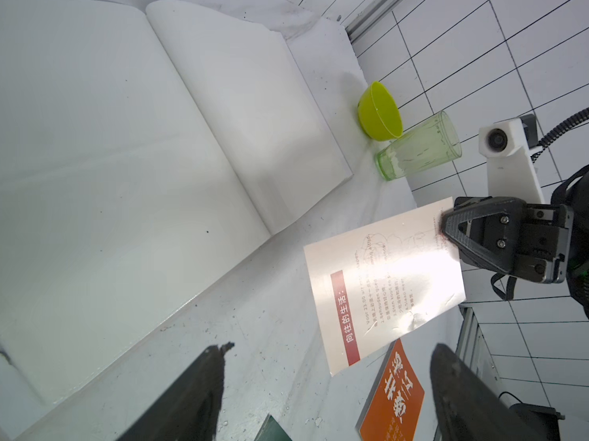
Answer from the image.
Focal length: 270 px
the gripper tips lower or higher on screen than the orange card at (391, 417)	Higher.
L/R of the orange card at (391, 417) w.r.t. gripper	Right.
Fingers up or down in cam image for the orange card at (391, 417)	Down.
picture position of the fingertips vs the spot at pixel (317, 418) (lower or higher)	Higher.
